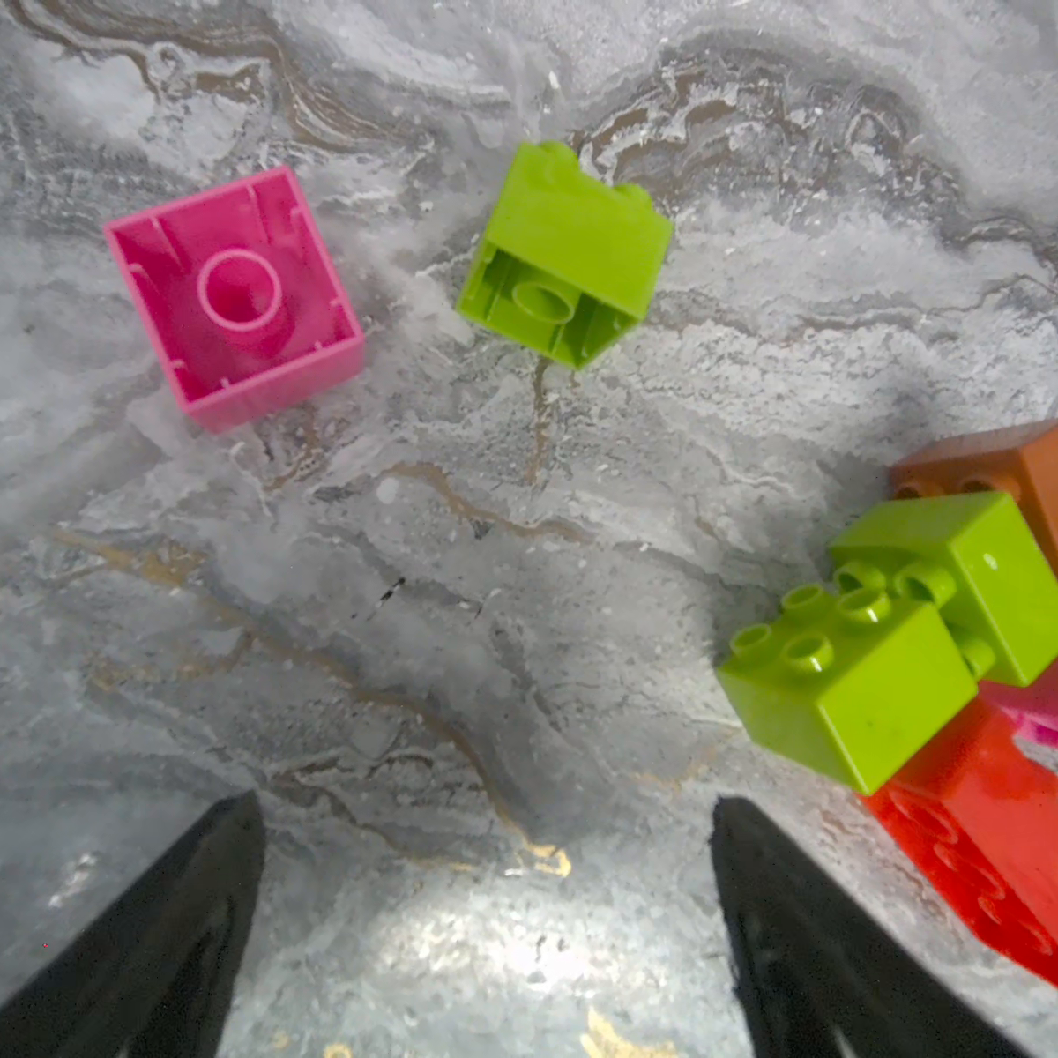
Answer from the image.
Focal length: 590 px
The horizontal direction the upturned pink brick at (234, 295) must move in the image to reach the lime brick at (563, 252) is right.
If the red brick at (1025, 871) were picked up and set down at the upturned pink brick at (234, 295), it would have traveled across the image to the left.
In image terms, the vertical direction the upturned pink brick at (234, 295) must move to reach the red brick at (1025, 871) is down.
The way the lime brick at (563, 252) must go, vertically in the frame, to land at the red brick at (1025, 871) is down.
